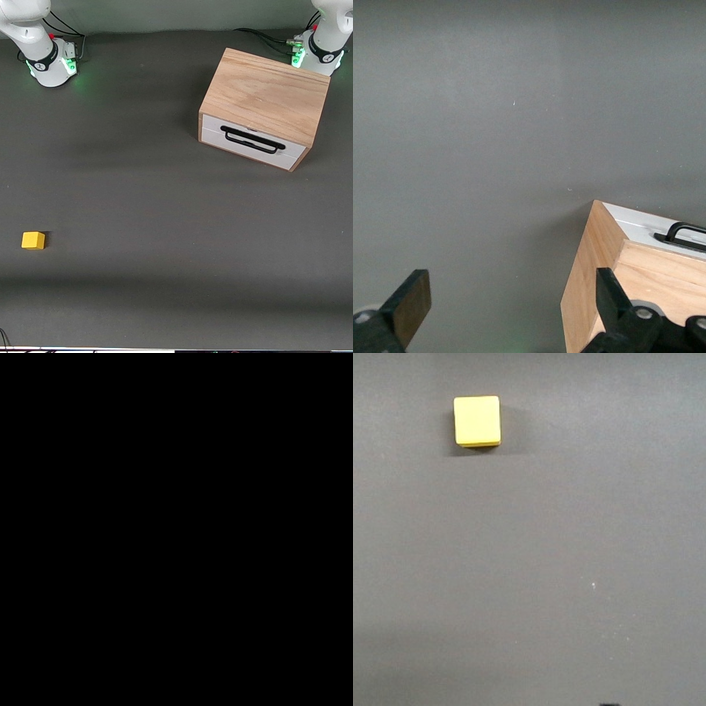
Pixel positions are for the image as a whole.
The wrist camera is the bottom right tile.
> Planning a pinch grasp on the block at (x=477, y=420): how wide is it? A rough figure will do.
Roughly 5 cm
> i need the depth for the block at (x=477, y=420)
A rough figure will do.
Roughly 50 cm
